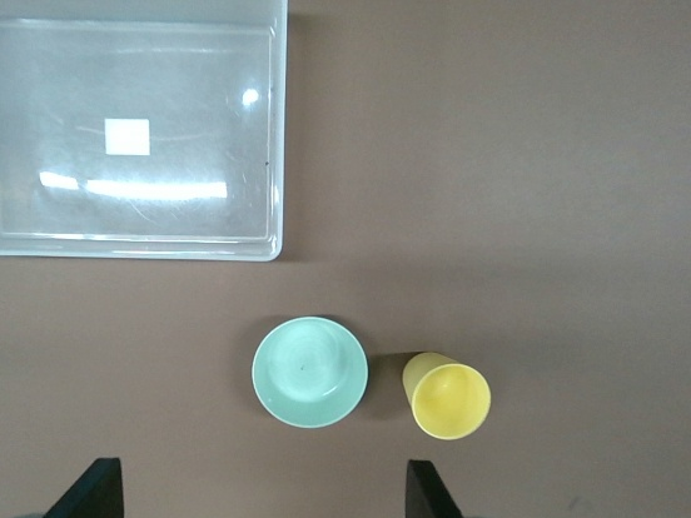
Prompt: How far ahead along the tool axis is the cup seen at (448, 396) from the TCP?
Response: ~0.364 m

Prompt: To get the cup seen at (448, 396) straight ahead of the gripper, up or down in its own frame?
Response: down

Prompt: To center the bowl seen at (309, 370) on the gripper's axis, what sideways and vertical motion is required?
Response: right: 0.027 m and down: 0.045 m

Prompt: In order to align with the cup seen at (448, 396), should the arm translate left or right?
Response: right

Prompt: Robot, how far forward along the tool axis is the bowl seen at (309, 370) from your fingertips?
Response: ~0.383 m

